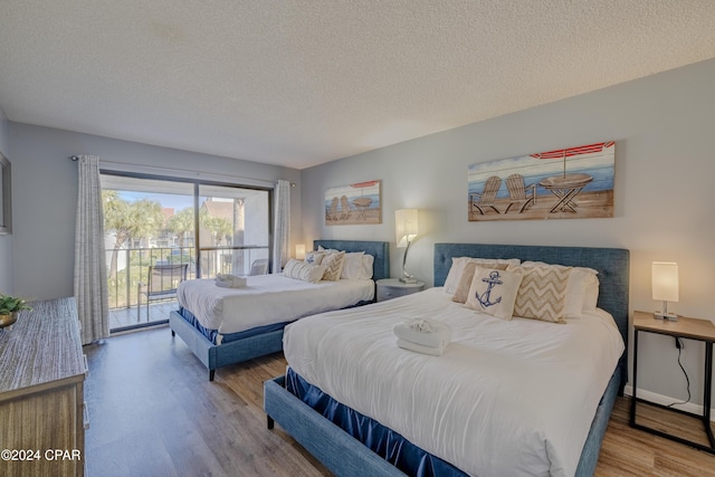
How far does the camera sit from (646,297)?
7.93ft

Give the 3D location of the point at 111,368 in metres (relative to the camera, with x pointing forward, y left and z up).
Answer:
(3.04, 2.43, -1.28)

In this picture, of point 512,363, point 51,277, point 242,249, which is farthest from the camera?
point 242,249

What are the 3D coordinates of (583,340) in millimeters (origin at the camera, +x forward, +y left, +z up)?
(1763, -1294, -581)

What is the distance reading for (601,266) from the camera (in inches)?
99.0

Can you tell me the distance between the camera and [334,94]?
2.66 metres

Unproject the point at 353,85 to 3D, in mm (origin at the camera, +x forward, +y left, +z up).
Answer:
(2496, 32, 1240)

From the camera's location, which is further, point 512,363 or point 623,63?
point 623,63

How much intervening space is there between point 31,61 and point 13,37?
31 cm

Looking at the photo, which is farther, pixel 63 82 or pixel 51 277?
pixel 51 277

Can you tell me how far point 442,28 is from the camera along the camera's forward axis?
181 cm

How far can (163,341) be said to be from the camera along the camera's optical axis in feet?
12.5

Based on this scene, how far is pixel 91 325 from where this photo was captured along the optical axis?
366cm

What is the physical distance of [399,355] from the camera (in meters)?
1.51

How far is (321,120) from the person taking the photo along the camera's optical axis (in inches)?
128

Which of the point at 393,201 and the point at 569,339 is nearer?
the point at 569,339

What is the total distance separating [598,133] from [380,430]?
9.36 feet

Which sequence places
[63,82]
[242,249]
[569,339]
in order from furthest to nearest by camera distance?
[242,249], [63,82], [569,339]

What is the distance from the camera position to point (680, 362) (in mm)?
2301

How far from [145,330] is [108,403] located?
2002mm

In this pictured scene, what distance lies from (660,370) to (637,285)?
2.16 ft

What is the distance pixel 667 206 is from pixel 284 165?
494cm

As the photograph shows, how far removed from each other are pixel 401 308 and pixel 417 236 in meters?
1.62
